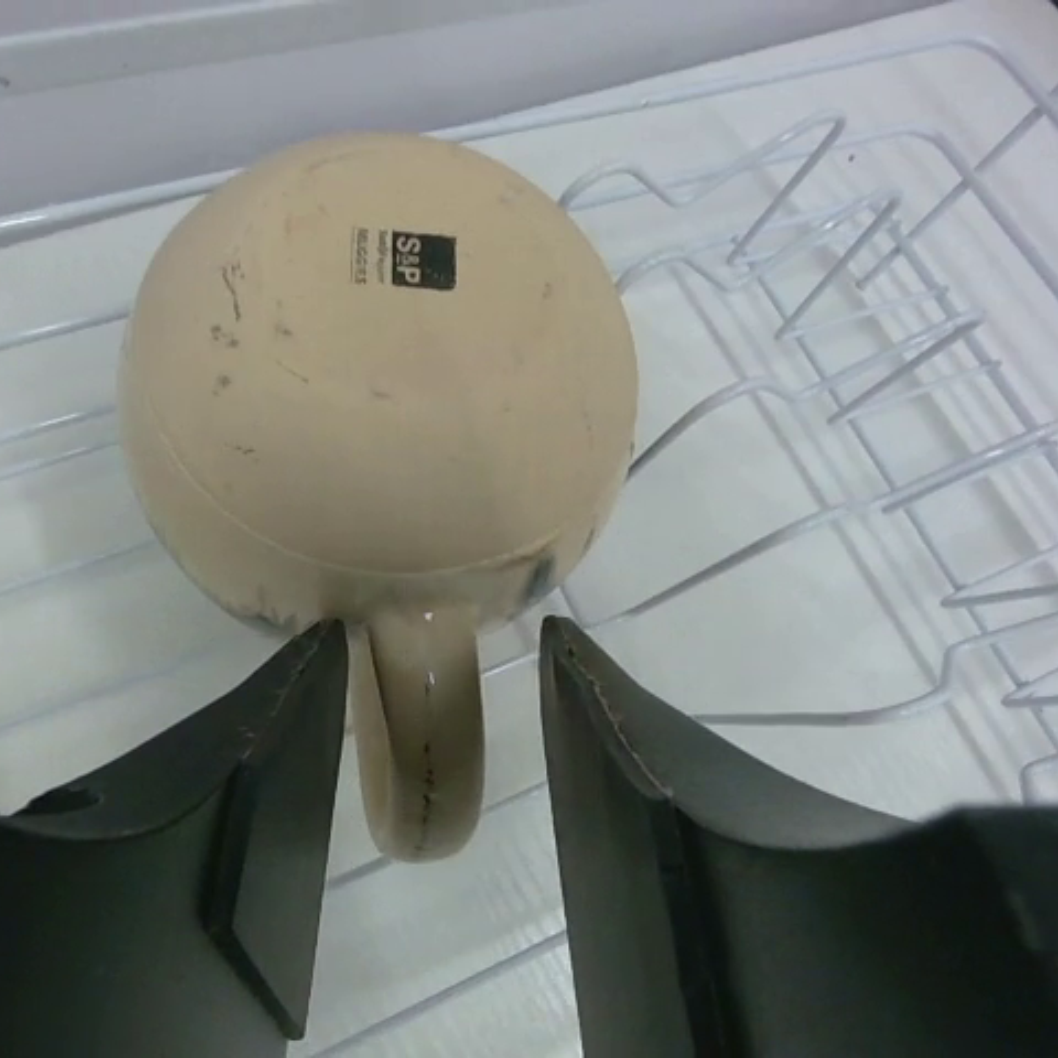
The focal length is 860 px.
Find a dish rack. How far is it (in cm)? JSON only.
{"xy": [867, 397], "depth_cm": 27.6}
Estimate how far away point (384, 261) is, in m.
0.13
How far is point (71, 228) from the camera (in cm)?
26.6
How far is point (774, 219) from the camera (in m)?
0.32
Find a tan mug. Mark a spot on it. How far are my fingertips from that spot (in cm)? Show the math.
Where the fingertips would meet: pixel (440, 641), depth ≈ 14.9 cm
Tan mug: pixel (378, 373), depth ≈ 12.9 cm
Ahead = object depth - fingertip depth = 12.9 - 14.9 = -2.0 cm
Right of the fingertips ≈ -0.9 cm
Down from the fingertips ≈ -4.3 cm
Straight-line distance = √(ahead² + right² + down²) = √((-2.0)² + (-0.9)² + (-4.3)²) = 4.8 cm
